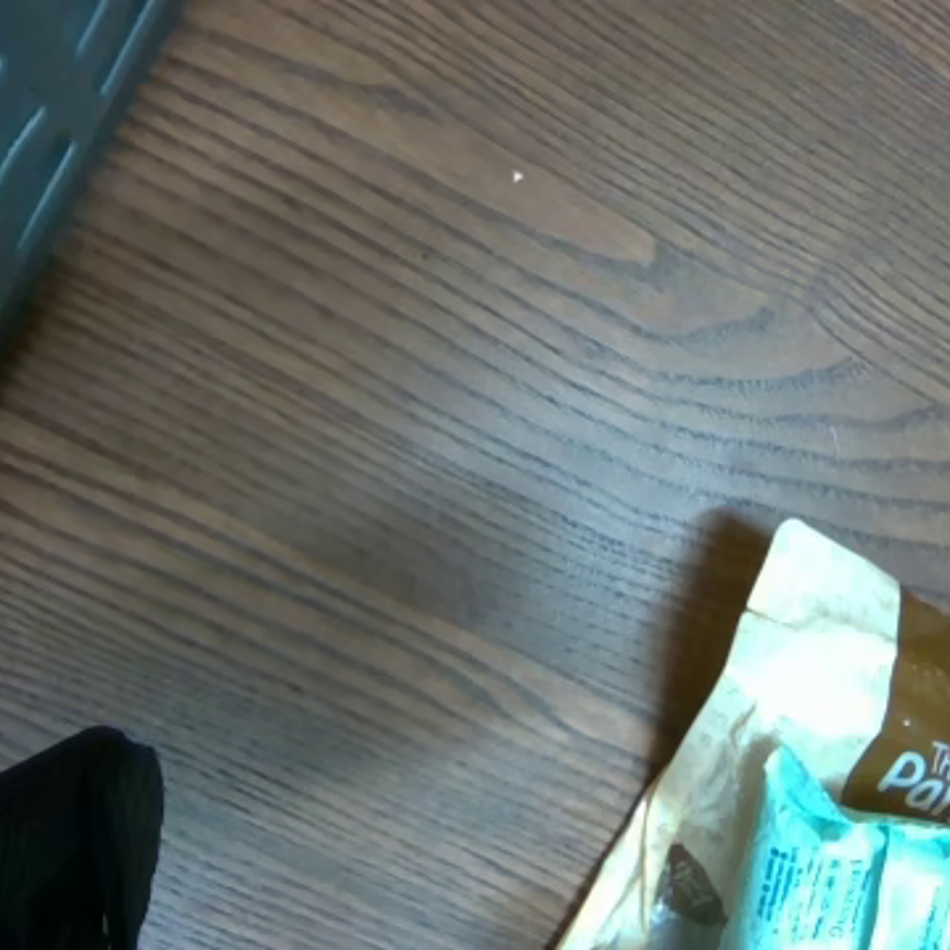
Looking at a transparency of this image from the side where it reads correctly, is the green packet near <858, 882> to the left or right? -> right
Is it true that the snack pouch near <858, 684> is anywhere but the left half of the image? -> yes
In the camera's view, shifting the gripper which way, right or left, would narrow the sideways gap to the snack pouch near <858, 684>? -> right
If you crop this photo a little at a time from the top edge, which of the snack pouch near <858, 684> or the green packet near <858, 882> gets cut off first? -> the snack pouch
